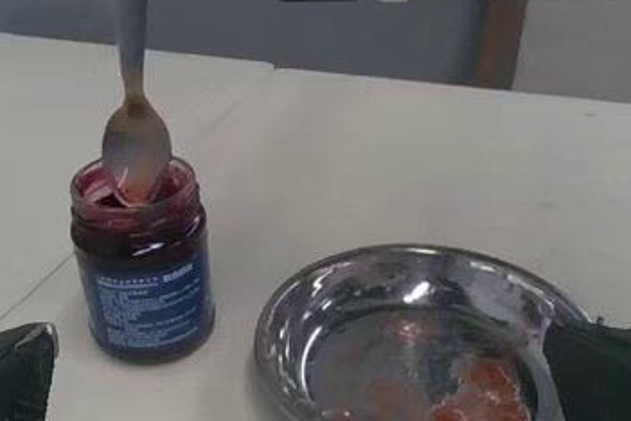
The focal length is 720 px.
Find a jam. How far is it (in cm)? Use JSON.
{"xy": [144, 272], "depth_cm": 28.1}
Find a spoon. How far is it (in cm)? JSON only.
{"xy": [137, 137], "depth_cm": 27.0}
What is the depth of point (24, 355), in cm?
8.8
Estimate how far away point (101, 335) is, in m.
0.308
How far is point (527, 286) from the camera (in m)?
0.305
